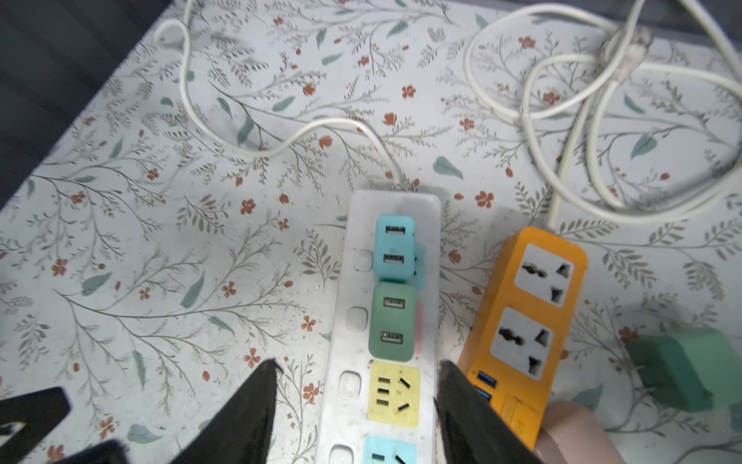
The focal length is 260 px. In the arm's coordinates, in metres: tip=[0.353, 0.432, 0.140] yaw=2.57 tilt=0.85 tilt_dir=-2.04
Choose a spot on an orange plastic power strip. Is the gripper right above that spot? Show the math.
Orange plastic power strip: pixel (521, 323)
Going straight down, the gripper lands at: (375, 359)
Error right in the image ~ 0.104 m
Error up in the image ~ 0.023 m
Image right, in the arm's axes = (cos(yaw), sin(yaw)) = (cos(2.57), sin(2.57)) = (-0.841, 0.541)
Image up, in the arm's axes = (-sin(yaw), cos(yaw)) = (-0.541, -0.841)
Move = error right * image right + error up * image up = 0.104 * (-0.841, 0.541) + 0.023 * (-0.541, -0.841) = (-0.100, 0.037) m
Target = tip + move = (0.353, 0.432) + (-0.100, 0.037) = (0.253, 0.469) m
Length of the move = sqrt((-0.100)**2 + 0.037**2) = 0.107 m
Lined up (within 0.02 m)? 0.107 >= 0.02, so no
